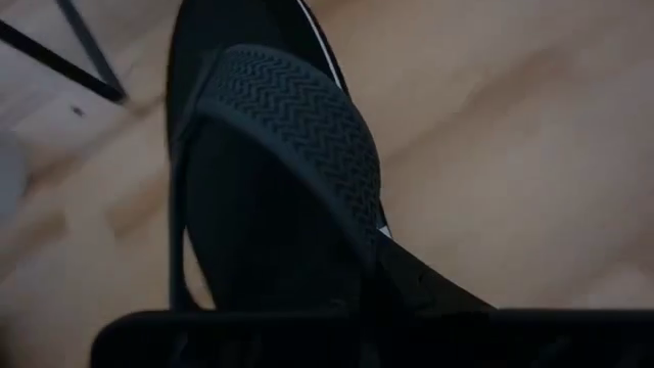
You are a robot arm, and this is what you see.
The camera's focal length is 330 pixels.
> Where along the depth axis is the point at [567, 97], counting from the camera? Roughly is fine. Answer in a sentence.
Its depth is about 220 mm.
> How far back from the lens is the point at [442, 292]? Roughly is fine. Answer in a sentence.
I'd estimate 63 mm.
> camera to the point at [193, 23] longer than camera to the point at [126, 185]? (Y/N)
N
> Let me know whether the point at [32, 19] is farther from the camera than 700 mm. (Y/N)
N
